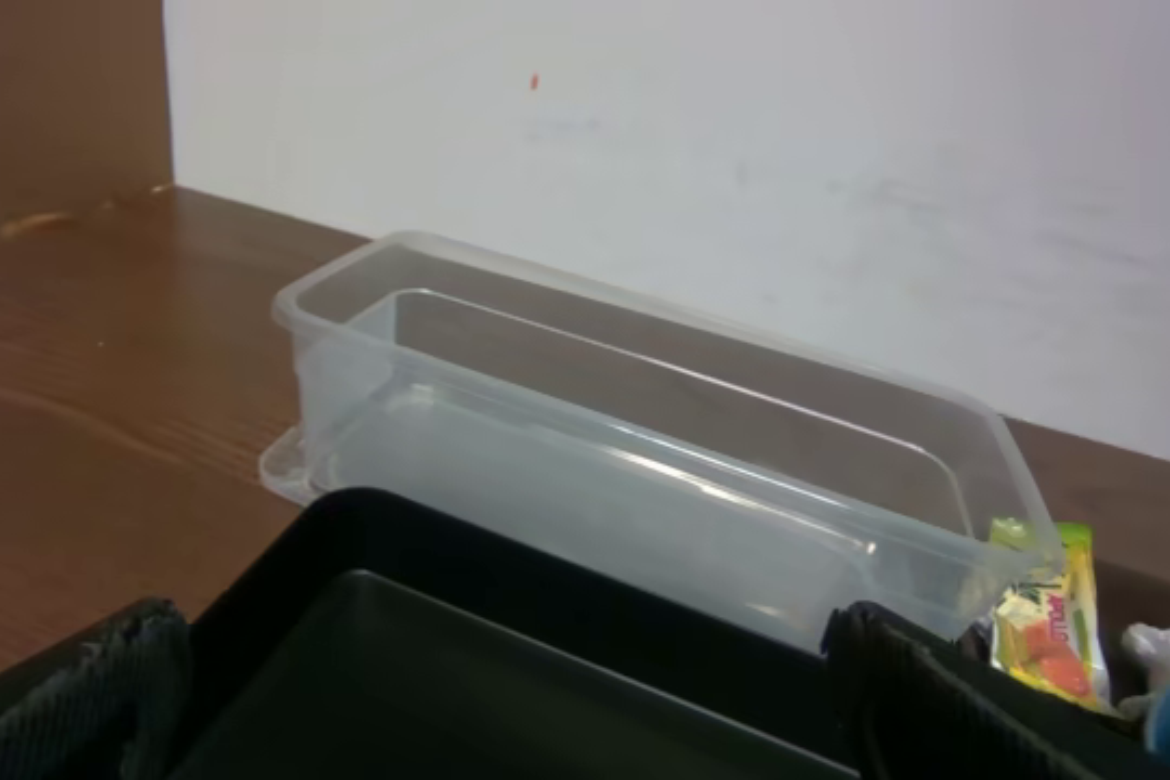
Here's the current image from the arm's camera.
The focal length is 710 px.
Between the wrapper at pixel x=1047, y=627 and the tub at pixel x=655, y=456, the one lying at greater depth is the wrapper.
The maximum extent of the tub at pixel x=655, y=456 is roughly 28.8 centimetres.
